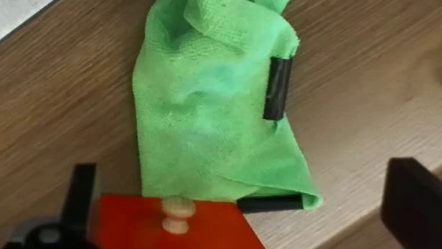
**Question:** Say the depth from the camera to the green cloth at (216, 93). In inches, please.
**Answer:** Approx. 14.1 inches.

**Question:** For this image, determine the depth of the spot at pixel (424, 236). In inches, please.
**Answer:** Approx. 5.8 inches.

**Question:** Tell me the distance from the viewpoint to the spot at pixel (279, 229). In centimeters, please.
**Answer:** Approx. 42.9 centimeters.

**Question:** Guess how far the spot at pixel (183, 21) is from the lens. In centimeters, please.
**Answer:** Approx. 33.4 centimeters.

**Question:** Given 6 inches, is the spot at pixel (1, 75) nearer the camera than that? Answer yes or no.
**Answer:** No.

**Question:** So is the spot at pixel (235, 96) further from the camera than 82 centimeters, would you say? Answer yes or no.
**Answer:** No.

